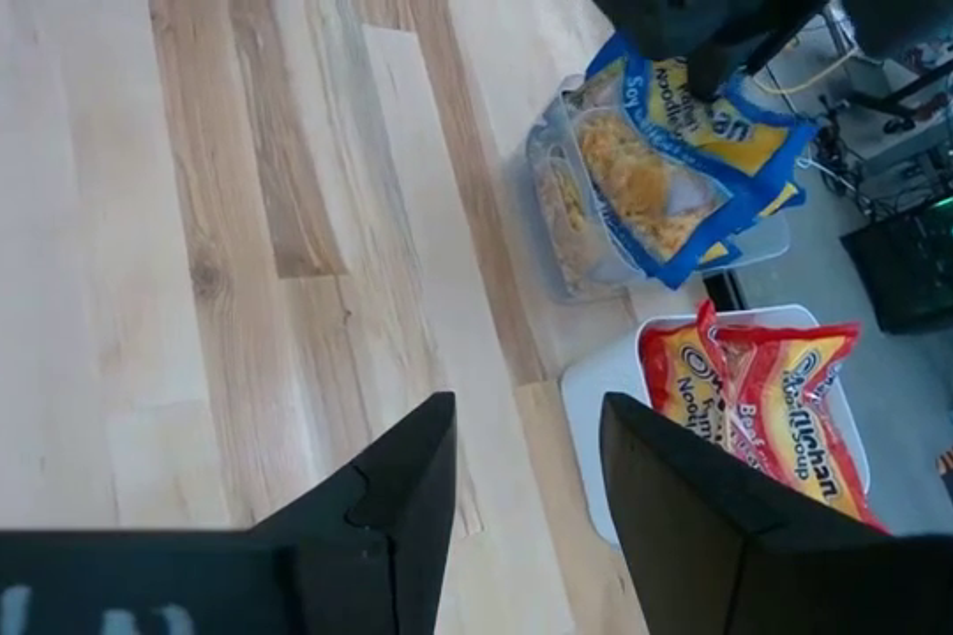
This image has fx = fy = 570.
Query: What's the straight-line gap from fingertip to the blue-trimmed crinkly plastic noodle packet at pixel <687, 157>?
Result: Estimated at 257 mm.
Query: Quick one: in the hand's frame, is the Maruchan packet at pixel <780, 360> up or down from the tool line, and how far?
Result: For the arm to point straight at the Maruchan packet at pixel <780, 360>, its up/down shift in the tool frame is 93 mm down.
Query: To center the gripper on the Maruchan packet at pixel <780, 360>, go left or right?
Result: That's right.
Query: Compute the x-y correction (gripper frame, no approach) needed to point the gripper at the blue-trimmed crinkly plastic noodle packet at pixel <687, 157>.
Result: Move the gripper 107 mm right and 29 mm up.
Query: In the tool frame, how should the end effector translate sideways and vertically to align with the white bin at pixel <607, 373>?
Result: To center the white bin at pixel <607, 373> on the tool axis, the gripper moves 69 mm right and 95 mm down.
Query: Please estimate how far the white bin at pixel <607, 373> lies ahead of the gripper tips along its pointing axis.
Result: About 215 mm.
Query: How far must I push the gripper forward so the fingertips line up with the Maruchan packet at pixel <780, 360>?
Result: 228 mm along the approach axis.
